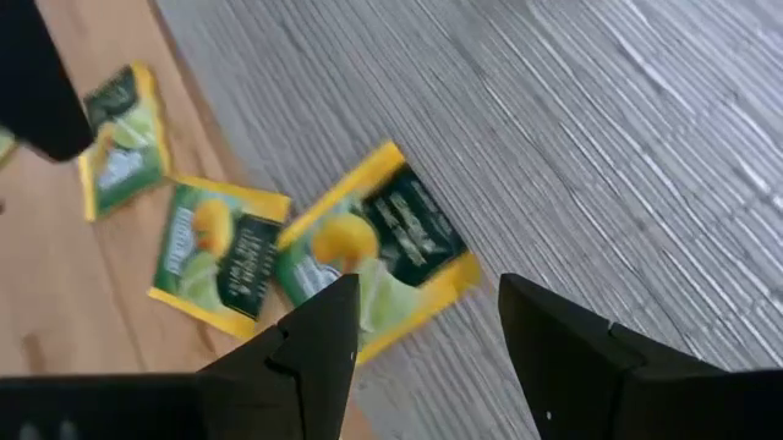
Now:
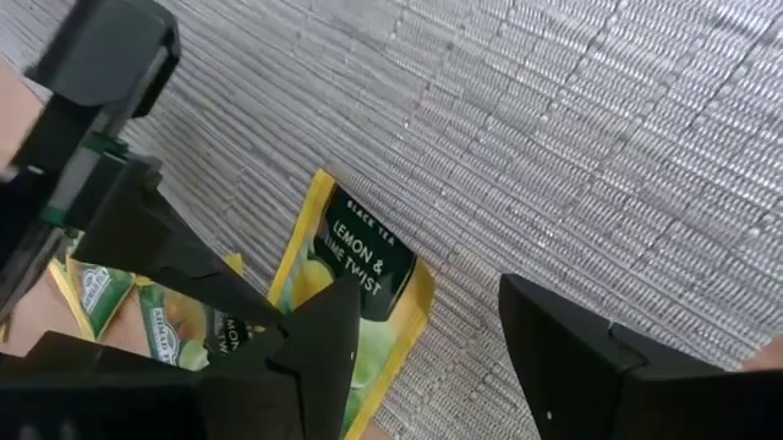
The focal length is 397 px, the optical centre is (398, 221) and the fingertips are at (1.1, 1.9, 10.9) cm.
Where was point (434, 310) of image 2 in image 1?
[467, 292]
